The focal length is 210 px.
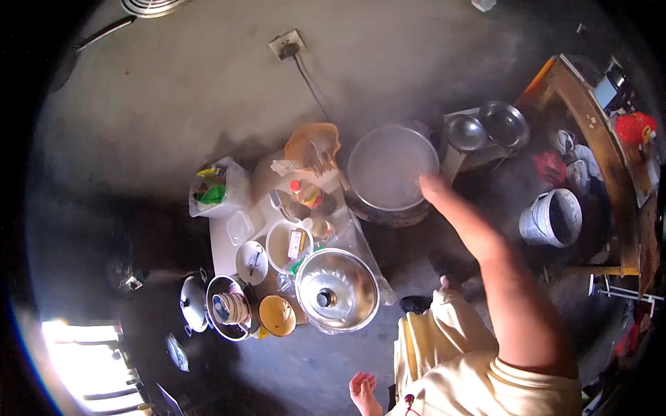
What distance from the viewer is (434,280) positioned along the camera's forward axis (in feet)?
3.59

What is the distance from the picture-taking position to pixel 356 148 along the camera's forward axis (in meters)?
0.80

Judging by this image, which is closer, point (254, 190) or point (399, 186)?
point (399, 186)

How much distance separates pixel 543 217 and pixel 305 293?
1.18 metres

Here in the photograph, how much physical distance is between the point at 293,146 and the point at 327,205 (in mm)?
289

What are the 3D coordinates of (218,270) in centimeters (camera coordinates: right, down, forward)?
(-71.3, 31.3, 96.6)

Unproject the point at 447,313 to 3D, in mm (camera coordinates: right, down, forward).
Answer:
(325, 336, 599)

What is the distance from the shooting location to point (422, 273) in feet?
3.78

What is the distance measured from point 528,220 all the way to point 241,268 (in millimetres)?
1591

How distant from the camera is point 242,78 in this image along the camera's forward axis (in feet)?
2.09

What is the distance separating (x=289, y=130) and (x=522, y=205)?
150.0 centimetres

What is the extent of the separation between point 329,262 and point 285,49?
0.68 m

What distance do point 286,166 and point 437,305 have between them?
0.77m

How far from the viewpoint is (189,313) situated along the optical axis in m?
0.94

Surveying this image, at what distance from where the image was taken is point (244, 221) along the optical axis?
900mm

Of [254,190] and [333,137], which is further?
[254,190]

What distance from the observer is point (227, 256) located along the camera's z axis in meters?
0.92

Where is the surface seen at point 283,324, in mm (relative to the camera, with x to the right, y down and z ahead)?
(-284, 474, 790)

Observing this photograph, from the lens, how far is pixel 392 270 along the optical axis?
125.8 cm

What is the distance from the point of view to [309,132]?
83.0 cm
